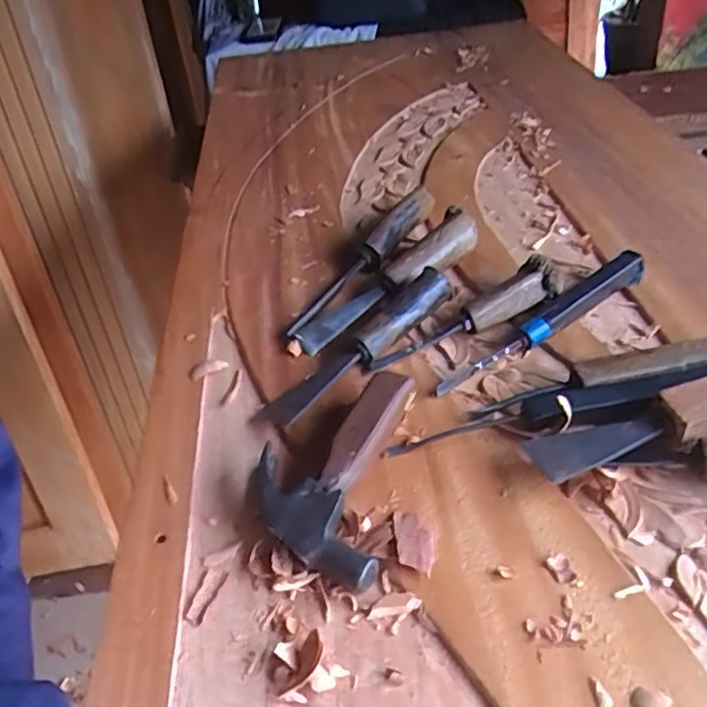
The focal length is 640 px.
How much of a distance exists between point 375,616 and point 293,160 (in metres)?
0.608

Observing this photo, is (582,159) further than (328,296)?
Yes

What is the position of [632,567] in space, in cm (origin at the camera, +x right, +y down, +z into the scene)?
(15.6, 12.0, 35.9)

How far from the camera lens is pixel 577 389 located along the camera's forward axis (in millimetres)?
442

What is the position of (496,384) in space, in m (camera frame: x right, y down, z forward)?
(0.107, 0.023, 0.481)

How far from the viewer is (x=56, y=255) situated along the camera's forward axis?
48.54 inches

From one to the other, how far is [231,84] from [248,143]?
0.711 feet

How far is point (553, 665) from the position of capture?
12.75 inches

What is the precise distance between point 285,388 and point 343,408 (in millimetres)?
53

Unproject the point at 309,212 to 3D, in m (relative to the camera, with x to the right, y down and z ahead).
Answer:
(-0.048, -0.152, 0.692)

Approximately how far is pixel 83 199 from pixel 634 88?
93.1cm

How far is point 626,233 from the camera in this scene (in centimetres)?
60.5

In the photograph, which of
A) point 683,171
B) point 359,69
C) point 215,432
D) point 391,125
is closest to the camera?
point 215,432

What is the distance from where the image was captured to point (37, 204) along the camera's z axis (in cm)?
117.5

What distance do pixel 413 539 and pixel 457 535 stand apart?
2.8cm

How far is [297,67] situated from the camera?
1.039 meters

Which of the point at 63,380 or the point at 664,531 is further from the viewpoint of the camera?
the point at 63,380

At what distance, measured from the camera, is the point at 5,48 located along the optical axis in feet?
3.349

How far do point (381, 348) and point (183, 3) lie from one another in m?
1.903

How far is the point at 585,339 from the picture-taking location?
1.681 feet

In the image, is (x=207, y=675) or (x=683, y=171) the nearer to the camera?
(x=207, y=675)

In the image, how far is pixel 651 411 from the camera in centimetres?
42.0

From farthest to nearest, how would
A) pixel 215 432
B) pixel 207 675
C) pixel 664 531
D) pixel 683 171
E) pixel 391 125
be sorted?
1. pixel 391 125
2. pixel 683 171
3. pixel 215 432
4. pixel 664 531
5. pixel 207 675
